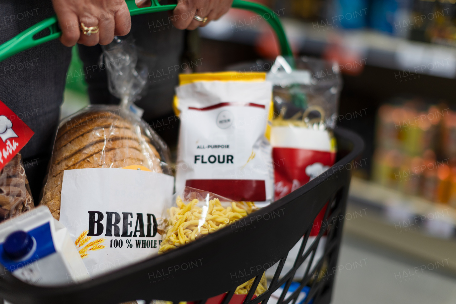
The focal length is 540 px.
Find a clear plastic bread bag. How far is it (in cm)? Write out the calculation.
Location: (107, 128)
Edge pixels: (55, 217), (136, 50)
Size in the image = sqrt((136 - 55)**2 + (217 - 50)**2) = 186 px
Physical size ~ 23.9 cm
Distance = focal length * physical size / size in the image = 540 * 23.9 / 186 = 69.4 cm
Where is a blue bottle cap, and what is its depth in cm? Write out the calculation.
Location: (18, 245)
Edge pixels: (6, 254), (30, 235)
Size in the image = sqrt((30 - 6)**2 + (254 - 235)**2) = 31 px
Physical size ~ 2.8 cm
Distance = focal length * physical size / size in the image = 540 * 2.8 / 31 = 48.8 cm
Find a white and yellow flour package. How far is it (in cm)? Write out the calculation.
Location: (225, 135)
Edge pixels: (216, 73), (236, 200)
Size in the image = sqrt((236 - 216)**2 + (200 - 73)**2) = 129 px
Physical size ~ 17.5 cm
Distance = focal length * physical size / size in the image = 540 * 17.5 / 129 = 73.3 cm
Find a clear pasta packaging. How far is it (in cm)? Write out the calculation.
Location: (303, 131)
Edge pixels: (298, 277), (305, 58)
Size in the image = sqrt((305 - 298)**2 + (277 - 58)**2) = 219 px
Physical size ~ 32.8 cm
Distance = focal length * physical size / size in the image = 540 * 32.8 / 219 = 80.9 cm
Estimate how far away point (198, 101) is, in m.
0.760
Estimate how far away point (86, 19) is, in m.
0.569
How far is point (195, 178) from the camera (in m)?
0.721
